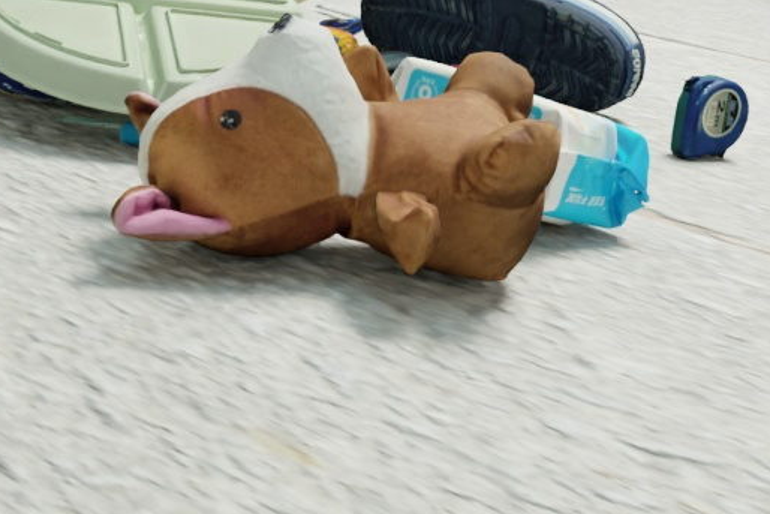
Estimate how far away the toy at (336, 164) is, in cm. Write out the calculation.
Opposite edges: (127, 102), (559, 159)
True size ≈ 20.1 cm
Size in pixels = sqrt((559 - 127)^2 + (159 - 102)^2) = 436 px
Focal length ≈ 1370 px
Distance from the camera = focal length * true size / size in pixels = 1370 * 20.1 / 436 = 63.2 cm
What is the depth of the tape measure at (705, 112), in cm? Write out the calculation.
Opposite edges: (709, 75), (709, 157)
True size ≈ 5.6 cm
Size in pixels = 157 - 75 = 82 px
Distance from the camera = focal length * true size / size in pixels = 1370 * 5.6 / 82 = 93.6 cm
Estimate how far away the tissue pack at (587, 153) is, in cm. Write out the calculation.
Opposite edges: (390, 76), (649, 161)
True size ≈ 15.0 cm
Size in pixels = sqrt((649 - 390)^2 + (161 - 76)^2) = 273 px
Distance from the camera = focal length * true size / size in pixels = 1370 * 15.0 / 273 = 75.3 cm
